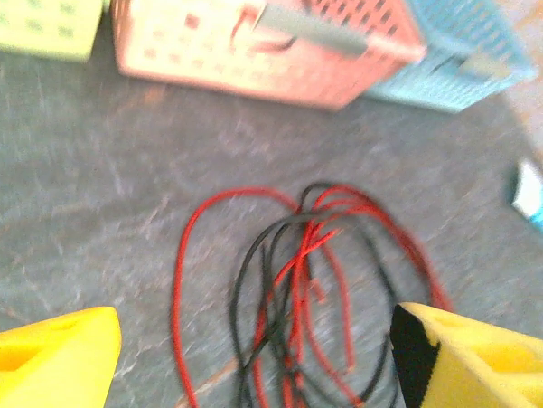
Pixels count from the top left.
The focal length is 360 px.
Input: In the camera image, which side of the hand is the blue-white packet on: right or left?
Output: right
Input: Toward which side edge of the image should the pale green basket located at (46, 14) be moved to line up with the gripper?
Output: right
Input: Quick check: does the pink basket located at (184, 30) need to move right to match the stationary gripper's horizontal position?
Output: Yes
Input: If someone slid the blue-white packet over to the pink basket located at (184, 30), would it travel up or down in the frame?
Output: up
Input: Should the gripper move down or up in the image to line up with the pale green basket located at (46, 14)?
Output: up
